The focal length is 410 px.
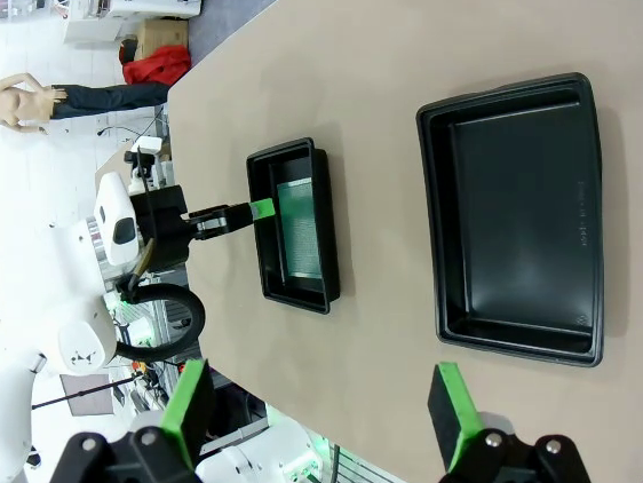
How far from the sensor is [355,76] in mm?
387

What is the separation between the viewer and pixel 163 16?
2.427m

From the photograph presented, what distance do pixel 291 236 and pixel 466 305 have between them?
10.02 inches

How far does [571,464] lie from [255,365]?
625 mm

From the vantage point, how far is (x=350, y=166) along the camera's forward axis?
41.5cm

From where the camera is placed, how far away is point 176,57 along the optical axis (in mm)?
2499

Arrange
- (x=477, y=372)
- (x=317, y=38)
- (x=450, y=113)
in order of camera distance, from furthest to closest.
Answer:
1. (x=317, y=38)
2. (x=477, y=372)
3. (x=450, y=113)

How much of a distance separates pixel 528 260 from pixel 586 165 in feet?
0.279

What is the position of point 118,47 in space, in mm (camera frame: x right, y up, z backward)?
(-1718, 1672, -2911)

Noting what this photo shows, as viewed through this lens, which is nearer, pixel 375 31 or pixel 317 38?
pixel 375 31

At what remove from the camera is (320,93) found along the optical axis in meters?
0.432

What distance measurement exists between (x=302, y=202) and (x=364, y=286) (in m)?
0.130

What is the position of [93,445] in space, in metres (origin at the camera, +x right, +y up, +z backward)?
(-0.058, -0.051, -0.082)

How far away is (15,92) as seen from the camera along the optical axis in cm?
203.2

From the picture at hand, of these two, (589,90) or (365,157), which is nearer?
(589,90)

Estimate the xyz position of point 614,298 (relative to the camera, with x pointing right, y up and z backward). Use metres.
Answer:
(0.205, -0.037, -0.231)

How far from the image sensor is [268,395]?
0.644 metres

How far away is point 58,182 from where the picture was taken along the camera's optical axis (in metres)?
2.649

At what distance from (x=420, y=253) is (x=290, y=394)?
342 mm

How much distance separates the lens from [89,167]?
2812 mm

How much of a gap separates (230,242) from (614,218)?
0.547 metres

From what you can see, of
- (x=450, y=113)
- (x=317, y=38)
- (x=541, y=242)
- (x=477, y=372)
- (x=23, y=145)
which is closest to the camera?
(x=541, y=242)

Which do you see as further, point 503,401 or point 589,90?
point 503,401
